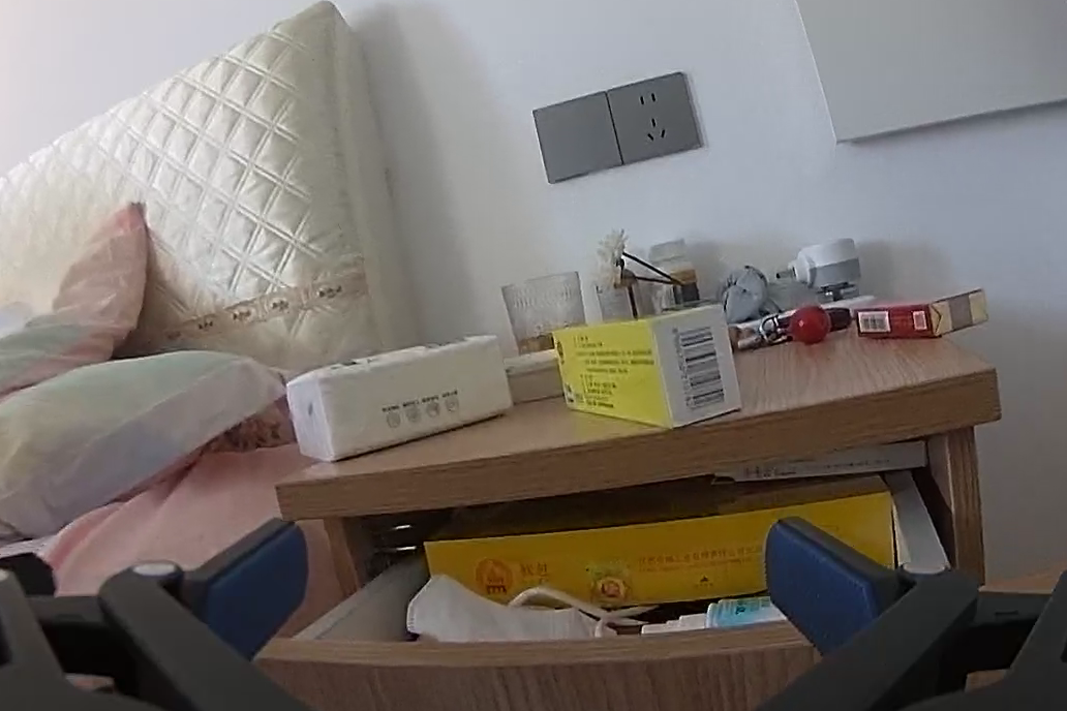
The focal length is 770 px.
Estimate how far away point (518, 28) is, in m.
0.842
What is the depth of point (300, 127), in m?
0.806
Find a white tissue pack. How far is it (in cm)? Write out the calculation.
Location: (399, 399)
Opposite edges: (293, 423), (505, 370)
Size in pixels = √((505 - 293)² + (423 - 370)²) = 219 px
Actual size ≈ 15.5 cm
Distance = focal length × actual size / size in pixels = 770 × 15.5 / 219 = 54.5 cm
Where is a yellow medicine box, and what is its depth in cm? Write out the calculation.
Location: (647, 366)
Opposite edges: (638, 318), (658, 429)
Size in pixels = √((658 - 638)² + (429 - 318)²) = 113 px
Actual size ≈ 5.5 cm
Distance = focal length × actual size / size in pixels = 770 × 5.5 / 113 = 37.5 cm
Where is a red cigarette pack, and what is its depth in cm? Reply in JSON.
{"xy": [921, 316], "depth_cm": 44.3}
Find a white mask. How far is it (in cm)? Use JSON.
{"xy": [492, 609], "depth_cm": 41.5}
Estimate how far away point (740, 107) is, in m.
0.779
